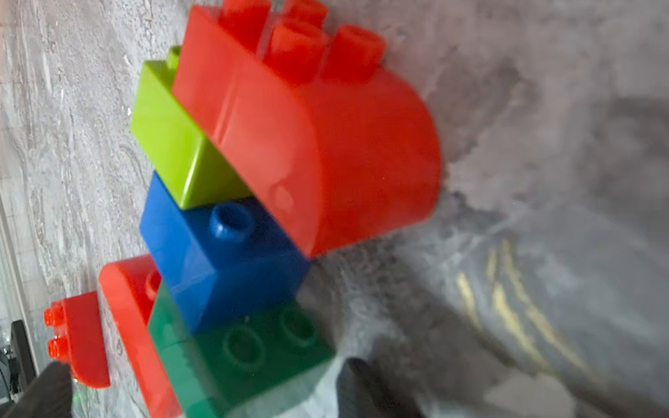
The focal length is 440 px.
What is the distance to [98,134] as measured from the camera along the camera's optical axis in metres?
0.205

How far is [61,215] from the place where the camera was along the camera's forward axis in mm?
273

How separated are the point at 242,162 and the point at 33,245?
37.6 centimetres

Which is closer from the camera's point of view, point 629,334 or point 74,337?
point 629,334

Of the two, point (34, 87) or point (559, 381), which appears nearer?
point (559, 381)

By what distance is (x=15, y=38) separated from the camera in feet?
1.075

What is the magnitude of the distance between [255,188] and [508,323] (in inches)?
1.77

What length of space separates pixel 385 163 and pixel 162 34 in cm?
11.2

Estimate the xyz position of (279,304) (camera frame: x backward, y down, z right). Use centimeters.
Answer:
(-10.5, 2.0, -1.4)

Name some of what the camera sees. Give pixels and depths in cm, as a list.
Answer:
- dark green brick (248, 353): 9.6 cm

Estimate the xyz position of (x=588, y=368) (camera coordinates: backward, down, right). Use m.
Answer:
(-0.078, 0.020, 0.034)

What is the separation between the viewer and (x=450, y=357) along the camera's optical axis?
0.092 m

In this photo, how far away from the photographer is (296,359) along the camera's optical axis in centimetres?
10.2

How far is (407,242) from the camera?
9.3cm

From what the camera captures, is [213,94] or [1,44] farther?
[1,44]

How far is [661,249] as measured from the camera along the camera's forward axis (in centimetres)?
7.0

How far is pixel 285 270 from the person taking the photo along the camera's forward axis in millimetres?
98

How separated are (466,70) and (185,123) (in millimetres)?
52
